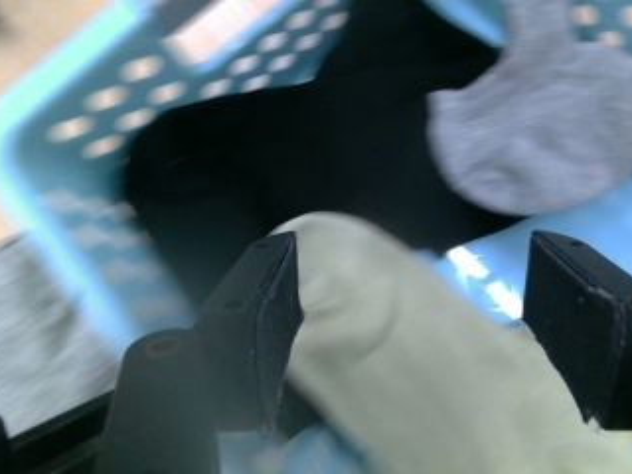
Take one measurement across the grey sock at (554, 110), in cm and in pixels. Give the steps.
Actual size ≈ 7.8 cm
Edge pixels: (483, 206), (605, 43)
Size in pixels = √((605 − 483)² + (206 − 43)²) = 204 px
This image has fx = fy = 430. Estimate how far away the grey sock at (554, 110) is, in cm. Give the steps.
Depth = focal length × actual size ÷ size in pixels = 430 × 7.8 ÷ 204 = 16.4 cm
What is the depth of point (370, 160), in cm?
19.4
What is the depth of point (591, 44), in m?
0.17
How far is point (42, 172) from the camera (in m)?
0.14
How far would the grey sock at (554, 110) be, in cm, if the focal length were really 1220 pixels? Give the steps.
Depth = focal length × actual size ÷ size in pixels = 1220 × 7.8 ÷ 204 = 46.6 cm
